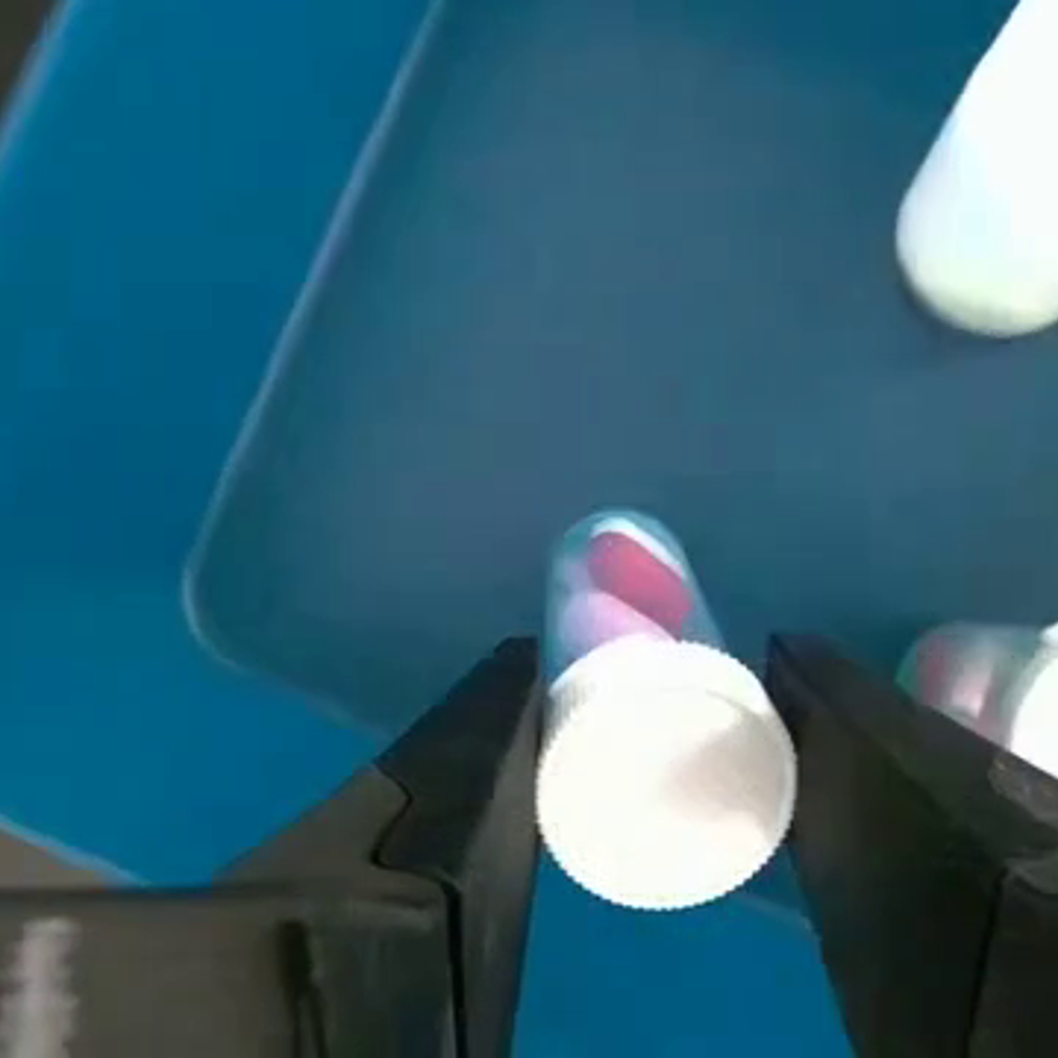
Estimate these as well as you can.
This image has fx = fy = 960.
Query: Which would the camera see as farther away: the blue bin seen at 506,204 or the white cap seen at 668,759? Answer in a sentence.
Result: Of the blue bin seen at 506,204 and the white cap seen at 668,759, the more distant from the viewpoint is the blue bin.
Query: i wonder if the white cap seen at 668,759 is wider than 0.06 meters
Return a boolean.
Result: false
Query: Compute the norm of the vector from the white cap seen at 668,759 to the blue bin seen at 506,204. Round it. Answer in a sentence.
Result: The blue bin seen at 506,204 lies at a distance from the white cap seen at 668,759 of about 11 centimeters.
